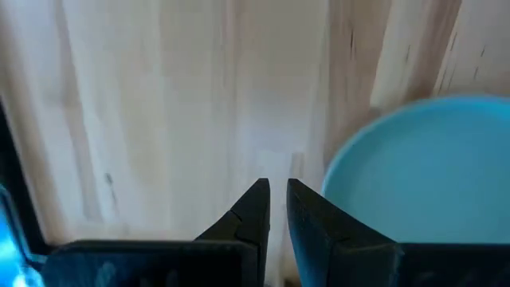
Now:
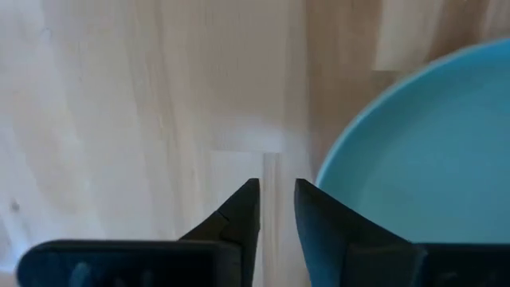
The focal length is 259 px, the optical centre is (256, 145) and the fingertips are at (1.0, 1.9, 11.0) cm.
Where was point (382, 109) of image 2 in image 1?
[372, 132]
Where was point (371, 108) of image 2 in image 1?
[365, 130]
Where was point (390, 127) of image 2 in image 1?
[376, 143]
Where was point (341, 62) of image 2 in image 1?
[348, 99]
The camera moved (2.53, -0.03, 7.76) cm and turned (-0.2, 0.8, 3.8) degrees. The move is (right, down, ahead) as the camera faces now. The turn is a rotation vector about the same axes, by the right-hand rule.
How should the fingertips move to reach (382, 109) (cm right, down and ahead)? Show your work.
Match in image 1: (372, 132)
Lens distortion: small, but the point shifts too little to triangulate reliably
Depth by eye ≈ 12.3 cm
Right of the camera = (x - centre x) × depth / focal length = (382 - 256) × 12.3 / 259 = 6.0 cm
Down from the camera = (y - centre y) × depth / focal length = (109 - 145) × 12.3 / 259 = -1.7 cm
Offset = (right, down, depth) - fingertips = (6.0, -1.7, 12.3) - (1.0, 1.9, 11.0) = (5.0, -3.6, 1.3) cm
Between the fingers? no
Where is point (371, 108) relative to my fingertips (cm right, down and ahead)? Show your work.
Match in image 1: (365, 130)
Lens distortion: small
Without the rotation = (365, 130) rotated by (0.2, -0.8, -3.8) degrees = (360, 122)
Shift in y = 122 - 108 = 14 px
Pixels from centre = 122 - 145 = -23 px
Depth = (focal length × move down - pixels from centre × move ahead) / shift = (259 × (-0.03) - (-23) × 7.76) / 14 = (-7.77 - (-178.48)) / 14 = 170.71 / 14 = 12.2 cm
Right of the camera = (x - centre x) × depth / focal length = (371 - 256) × 12.2 / 259 = 5.4 cm
Down from the camera = (y - centre y) × depth / focal length = (108 - 145) × 12.2 / 259 = -1.7 cm
Offset = (right, down, depth) - fingertips = (5.4, -1.7, 12.2) - (1.0, 1.9, 11.0) = (4.4, -3.6, 1.2) cm
Between the fingers? no
